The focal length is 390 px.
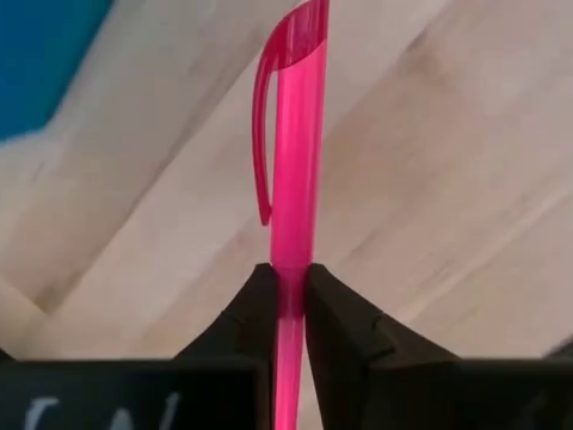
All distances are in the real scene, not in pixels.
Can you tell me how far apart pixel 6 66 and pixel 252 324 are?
13.1 centimetres

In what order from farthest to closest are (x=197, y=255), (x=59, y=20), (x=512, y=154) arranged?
(x=197, y=255) > (x=512, y=154) > (x=59, y=20)

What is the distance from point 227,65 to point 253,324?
128 mm

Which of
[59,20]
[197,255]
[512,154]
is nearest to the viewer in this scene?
[59,20]

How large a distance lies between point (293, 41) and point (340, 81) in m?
0.082

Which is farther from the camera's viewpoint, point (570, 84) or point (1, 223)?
point (1, 223)

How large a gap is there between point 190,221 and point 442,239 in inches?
4.61

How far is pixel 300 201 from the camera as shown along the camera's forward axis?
0.093 metres

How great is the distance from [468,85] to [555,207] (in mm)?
65

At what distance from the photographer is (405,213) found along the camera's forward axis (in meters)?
0.177

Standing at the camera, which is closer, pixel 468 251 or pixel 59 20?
pixel 59 20

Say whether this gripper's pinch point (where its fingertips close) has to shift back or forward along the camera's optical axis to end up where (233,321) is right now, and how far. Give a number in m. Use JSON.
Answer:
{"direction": "back", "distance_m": 0.040}

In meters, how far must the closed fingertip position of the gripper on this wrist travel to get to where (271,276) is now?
0.015

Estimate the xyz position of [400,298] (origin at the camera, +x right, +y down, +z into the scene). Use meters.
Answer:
(0.054, 0.040, 0.188)

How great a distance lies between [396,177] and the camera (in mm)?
173

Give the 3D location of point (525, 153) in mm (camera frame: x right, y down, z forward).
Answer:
(98, -25, 166)

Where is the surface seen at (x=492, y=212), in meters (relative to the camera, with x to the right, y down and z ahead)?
(0.089, -0.001, 0.174)

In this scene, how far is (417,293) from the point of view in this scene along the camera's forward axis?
0.614 feet

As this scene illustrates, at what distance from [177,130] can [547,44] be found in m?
0.153

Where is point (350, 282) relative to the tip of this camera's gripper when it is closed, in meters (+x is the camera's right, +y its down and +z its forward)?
(0.028, 0.012, 0.078)

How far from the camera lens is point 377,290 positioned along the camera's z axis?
0.188 m

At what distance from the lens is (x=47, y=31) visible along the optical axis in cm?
13.6

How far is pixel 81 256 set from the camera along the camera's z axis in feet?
0.640

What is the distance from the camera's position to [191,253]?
0.190 m

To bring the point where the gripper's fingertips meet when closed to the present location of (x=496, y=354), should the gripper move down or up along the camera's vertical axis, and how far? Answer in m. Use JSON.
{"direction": "down", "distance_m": 0.047}

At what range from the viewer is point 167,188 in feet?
0.595

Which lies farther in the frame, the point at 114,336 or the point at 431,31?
the point at 114,336
